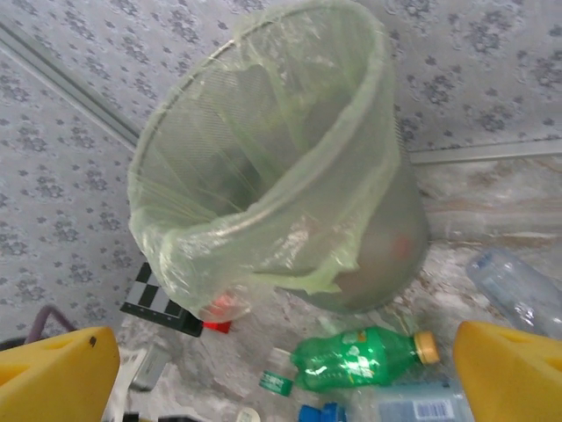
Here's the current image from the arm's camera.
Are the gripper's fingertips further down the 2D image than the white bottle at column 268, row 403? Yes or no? No.
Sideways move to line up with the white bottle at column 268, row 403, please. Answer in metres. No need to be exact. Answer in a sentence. Seen from the wrist camera, the white bottle at column 268, row 403 is offset from the fingertips by 0.02 metres to the left.
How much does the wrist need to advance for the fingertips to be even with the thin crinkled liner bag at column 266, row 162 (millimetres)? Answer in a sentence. Only counting the approach direction, the thin crinkled liner bag at column 266, row 162 is forward of the fingertip plane by 404 millimetres.
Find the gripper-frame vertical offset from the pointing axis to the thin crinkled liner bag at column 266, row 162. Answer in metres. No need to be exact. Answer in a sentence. The up/down offset of the thin crinkled liner bag at column 266, row 162 from the tool axis, in the tool frame, is 0.07 metres down.
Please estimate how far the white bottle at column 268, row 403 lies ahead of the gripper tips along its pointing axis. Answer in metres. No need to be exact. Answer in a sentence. The gripper's remaining advance to be level with the white bottle at column 268, row 403 is 0.23 metres.
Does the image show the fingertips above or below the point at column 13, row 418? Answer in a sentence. In the image, the fingertips are above the point at column 13, row 418.
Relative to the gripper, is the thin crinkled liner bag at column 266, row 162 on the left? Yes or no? yes
